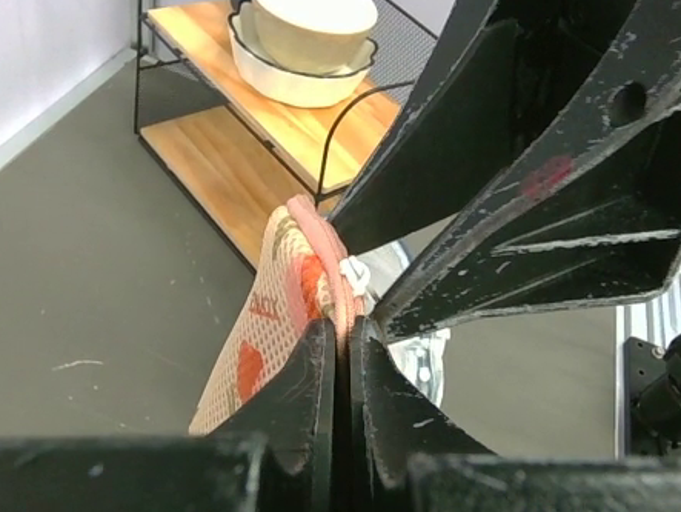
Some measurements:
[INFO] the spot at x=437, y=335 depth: 0.452 metres
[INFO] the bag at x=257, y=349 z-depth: 0.173 metres
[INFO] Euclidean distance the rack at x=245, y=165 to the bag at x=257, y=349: 0.570 metres
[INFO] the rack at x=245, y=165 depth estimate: 0.719 metres
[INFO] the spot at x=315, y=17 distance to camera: 0.524 metres
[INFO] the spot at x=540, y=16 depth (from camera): 0.157 metres
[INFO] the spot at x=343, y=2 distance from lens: 0.554 metres
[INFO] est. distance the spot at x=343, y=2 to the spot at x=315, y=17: 0.047 metres
